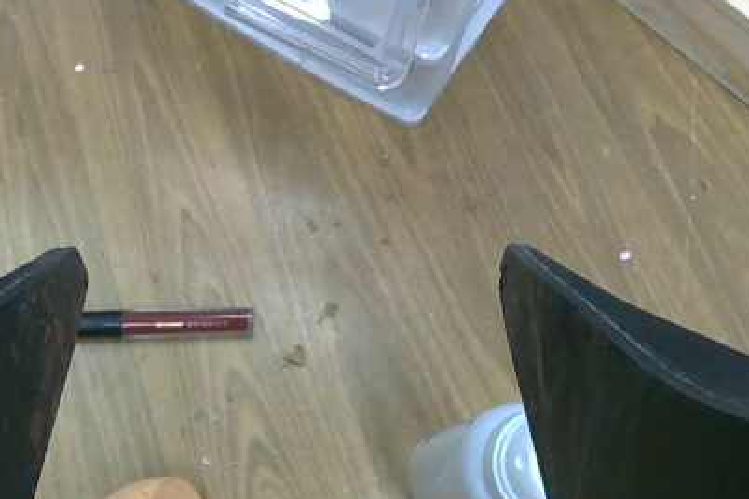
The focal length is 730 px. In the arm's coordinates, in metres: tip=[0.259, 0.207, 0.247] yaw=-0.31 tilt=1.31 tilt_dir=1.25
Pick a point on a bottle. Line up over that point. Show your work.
Bottle: pixel (476, 472)
Where the gripper would land: (279, 410)
Error right in the picture ≈ 0.063 m
Error up in the picture ≈ -0.035 m
Picture right, in the arm's axes = (cos(yaw), sin(yaw)) = (cos(-0.31), sin(-0.31)) = (0.952, -0.305)
Picture up, in the arm's axes = (-sin(yaw), cos(yaw)) = (0.305, 0.952)
Move = error right × picture right + error up × picture up = 0.063 × (0.952, -0.305) + (-0.035) × (0.305, 0.952) = (0.049, -0.053) m
New position = tip + move = (0.259, 0.207) + (0.049, -0.053) = (0.308, 0.154) m
Length of the move = √(0.049² + (-0.053)²) = 0.072 m
Already lined up (within 0.02 m)? 0.072 ≥ 0.02, so no
